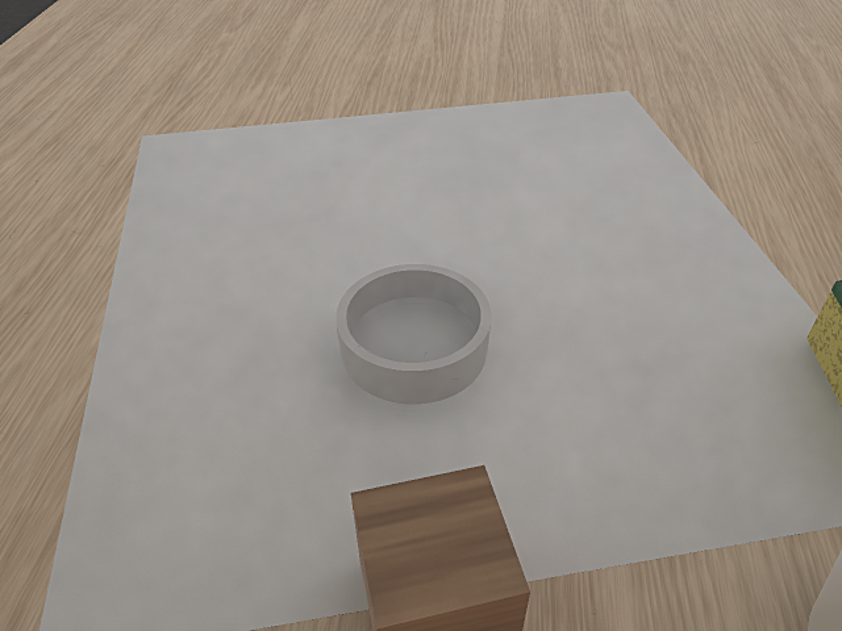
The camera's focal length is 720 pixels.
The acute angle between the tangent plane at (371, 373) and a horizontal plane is 88 degrees.
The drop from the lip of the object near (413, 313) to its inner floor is 1.7 cm.
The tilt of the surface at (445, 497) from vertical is 90 degrees.
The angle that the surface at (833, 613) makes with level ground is 84 degrees.
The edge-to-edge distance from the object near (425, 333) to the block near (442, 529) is 6.6 cm.
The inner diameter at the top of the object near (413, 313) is 6.2 cm.
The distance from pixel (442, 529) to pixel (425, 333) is 13.3 cm.
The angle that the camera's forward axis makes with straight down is 47 degrees.
